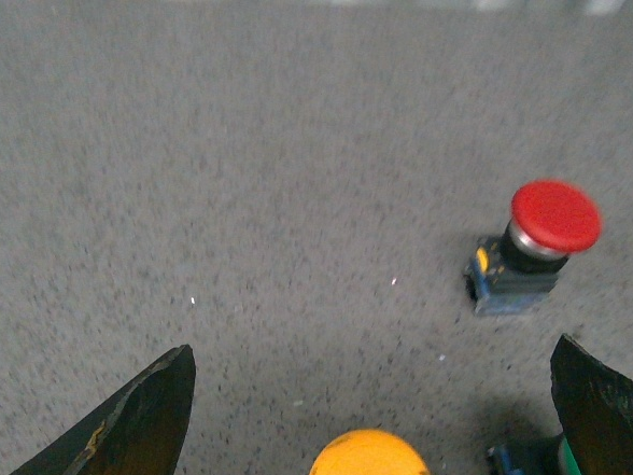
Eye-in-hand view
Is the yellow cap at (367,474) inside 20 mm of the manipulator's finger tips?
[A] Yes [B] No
B
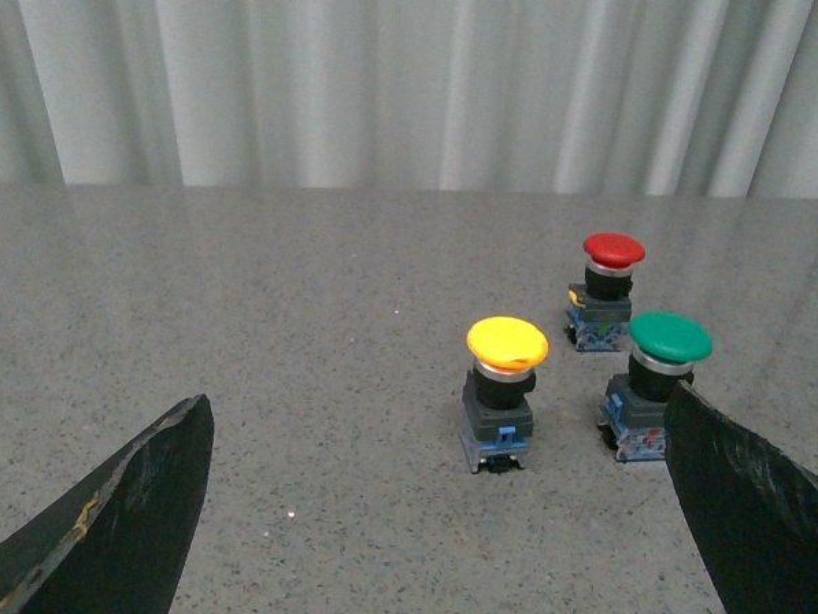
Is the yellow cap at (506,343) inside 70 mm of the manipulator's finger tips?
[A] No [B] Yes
A
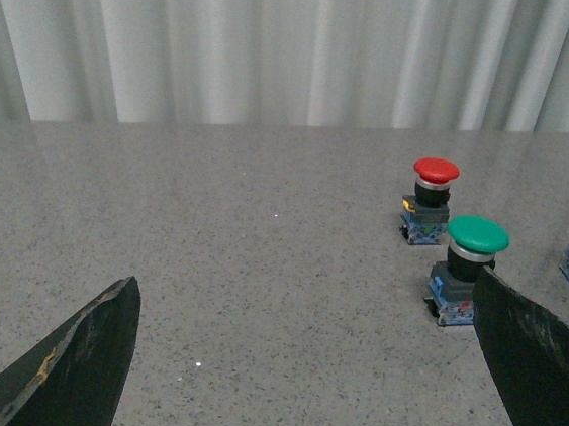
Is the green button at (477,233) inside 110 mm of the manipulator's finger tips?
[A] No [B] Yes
A
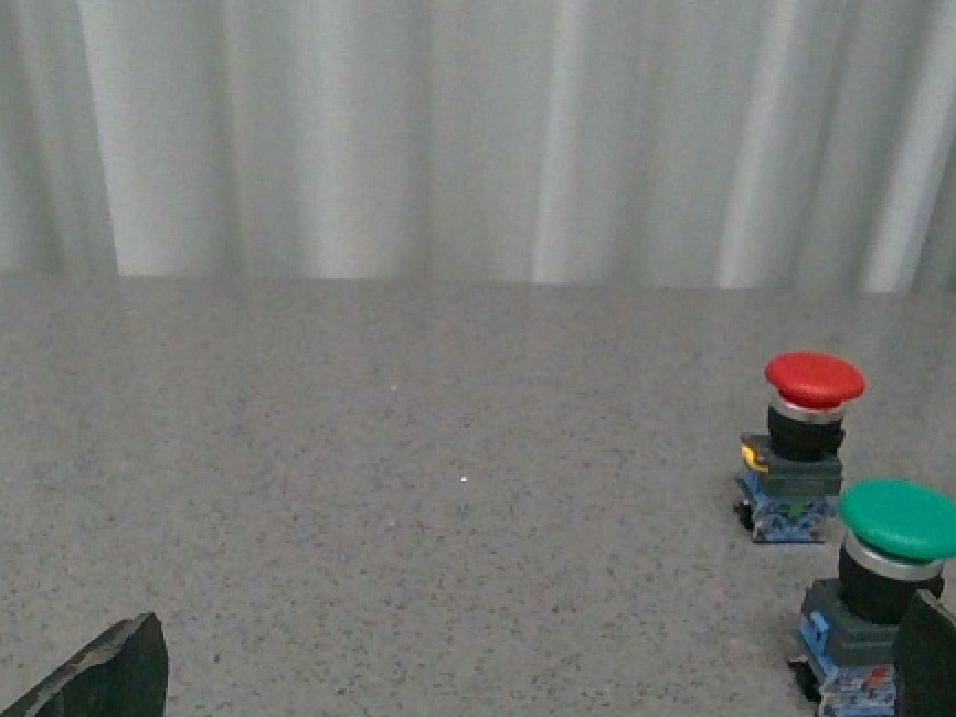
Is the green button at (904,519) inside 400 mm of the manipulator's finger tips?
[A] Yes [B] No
A
